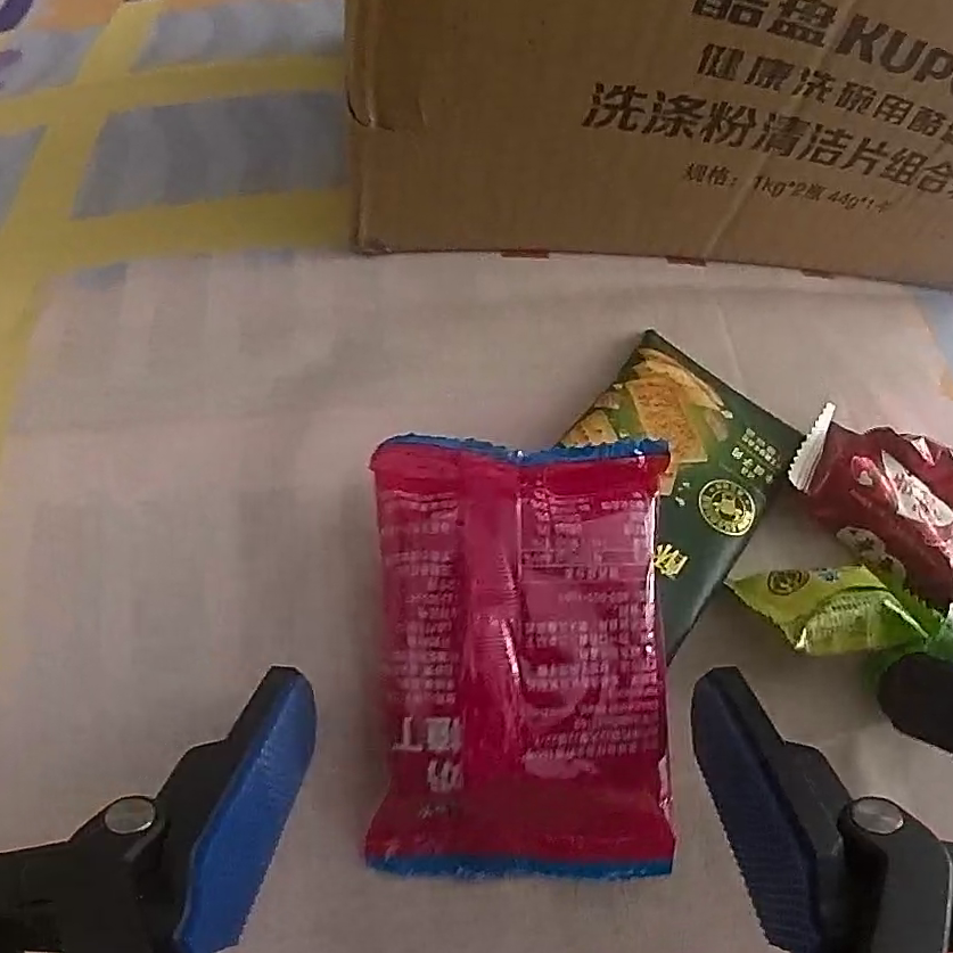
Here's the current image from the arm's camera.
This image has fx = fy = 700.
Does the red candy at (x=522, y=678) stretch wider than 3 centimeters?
yes
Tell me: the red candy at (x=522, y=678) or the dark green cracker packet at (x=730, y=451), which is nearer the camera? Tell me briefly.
The red candy.
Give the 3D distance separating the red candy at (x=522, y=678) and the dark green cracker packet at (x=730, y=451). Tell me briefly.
My estimate is 7.6 centimeters.
